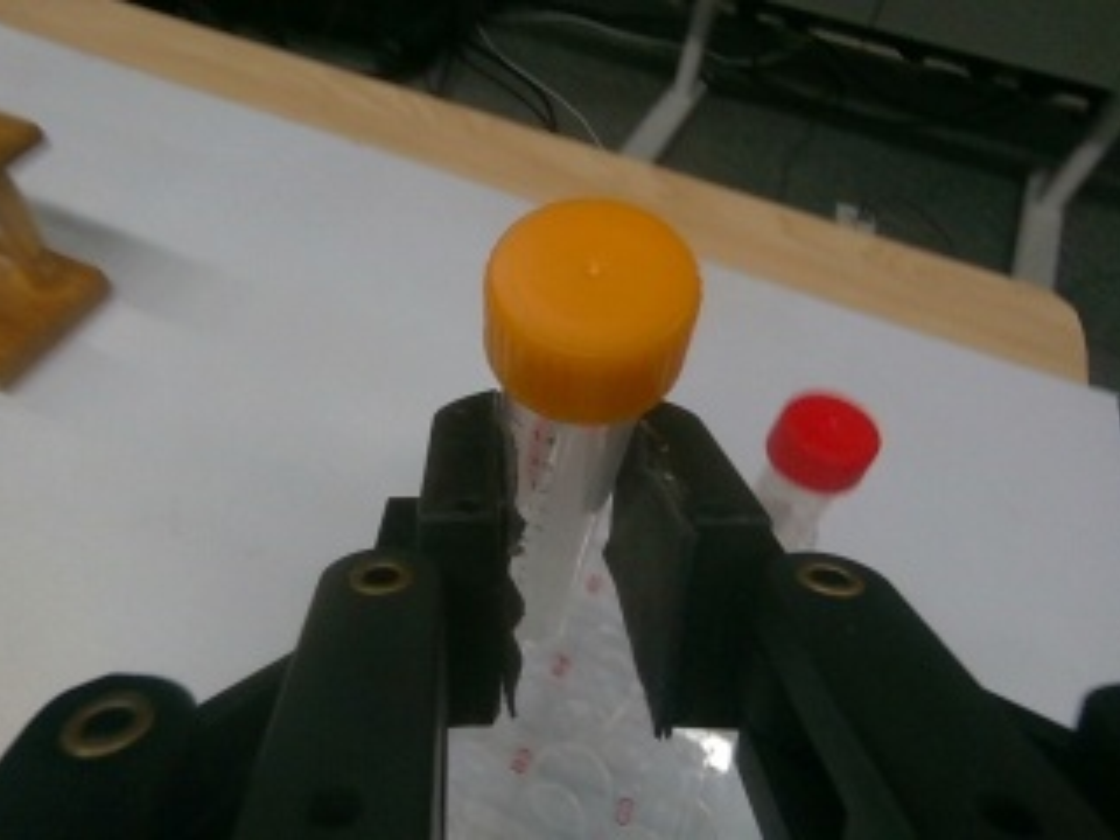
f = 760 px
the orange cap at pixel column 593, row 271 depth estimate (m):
0.06
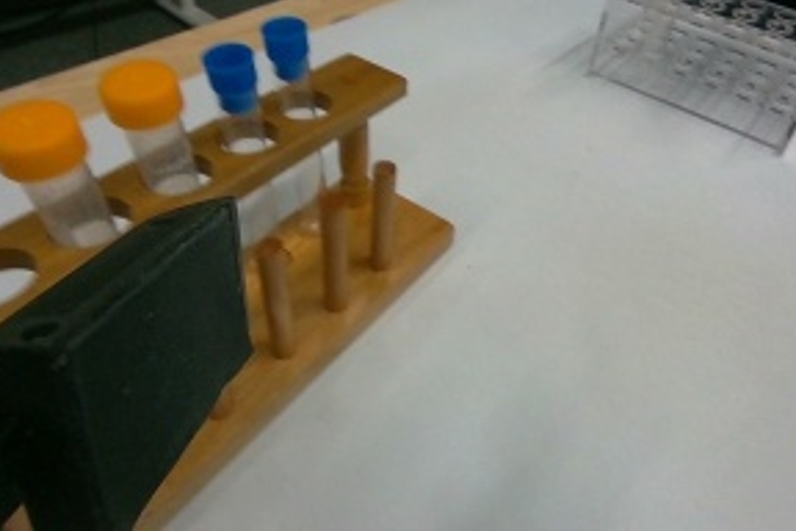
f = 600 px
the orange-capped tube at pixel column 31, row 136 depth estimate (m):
0.15
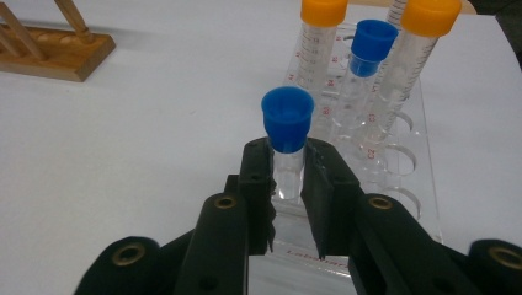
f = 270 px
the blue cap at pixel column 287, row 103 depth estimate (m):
0.07
